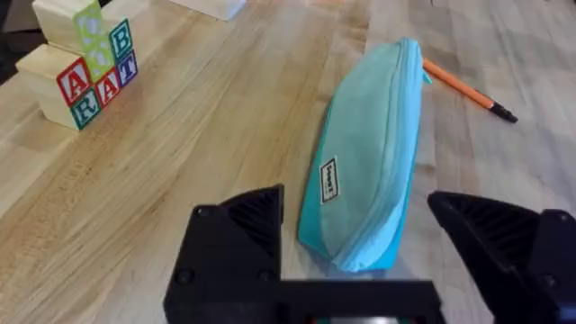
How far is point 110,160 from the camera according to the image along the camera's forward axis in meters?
0.27

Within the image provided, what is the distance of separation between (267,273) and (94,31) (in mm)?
244

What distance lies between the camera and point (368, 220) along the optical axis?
0.20 meters

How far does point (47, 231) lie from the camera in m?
0.22

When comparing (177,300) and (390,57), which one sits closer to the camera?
(177,300)

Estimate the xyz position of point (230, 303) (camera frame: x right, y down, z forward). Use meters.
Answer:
(-0.015, 0.039, 0.093)

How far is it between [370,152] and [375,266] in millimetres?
85

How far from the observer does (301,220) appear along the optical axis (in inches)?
10.00

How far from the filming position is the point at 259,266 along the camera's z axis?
10.7 centimetres

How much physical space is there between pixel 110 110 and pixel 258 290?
10.45 inches

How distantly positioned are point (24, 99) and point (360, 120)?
0.941 ft

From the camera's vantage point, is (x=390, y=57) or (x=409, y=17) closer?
(x=390, y=57)

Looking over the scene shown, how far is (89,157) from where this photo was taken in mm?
264

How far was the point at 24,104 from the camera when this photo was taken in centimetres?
28.2

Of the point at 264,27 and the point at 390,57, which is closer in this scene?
the point at 390,57

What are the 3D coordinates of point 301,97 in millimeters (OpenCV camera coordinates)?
(17, -74, 356)

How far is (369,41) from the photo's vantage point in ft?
1.48
